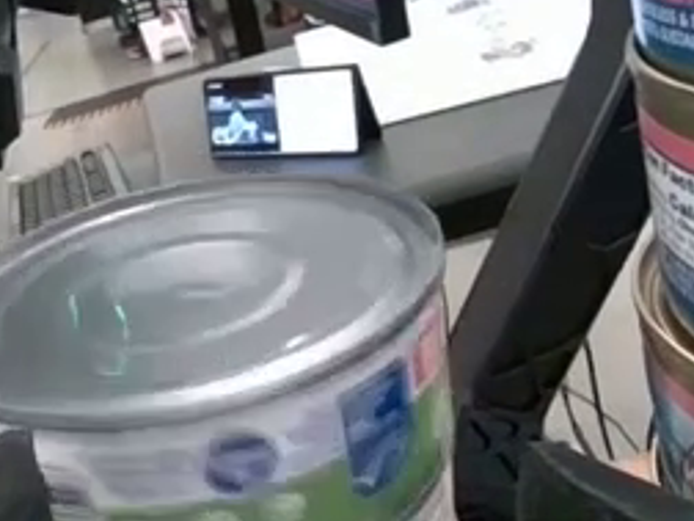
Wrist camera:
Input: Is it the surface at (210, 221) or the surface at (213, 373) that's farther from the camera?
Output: the surface at (210, 221)
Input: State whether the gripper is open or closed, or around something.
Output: open around a tin
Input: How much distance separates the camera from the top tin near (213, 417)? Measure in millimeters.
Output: 105mm
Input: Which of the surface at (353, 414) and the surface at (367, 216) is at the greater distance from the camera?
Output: the surface at (367, 216)
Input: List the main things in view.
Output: tins, a tablet-like screen, a keyboard, a desk, black gripper parts
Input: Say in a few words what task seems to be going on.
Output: handling or stacking tins
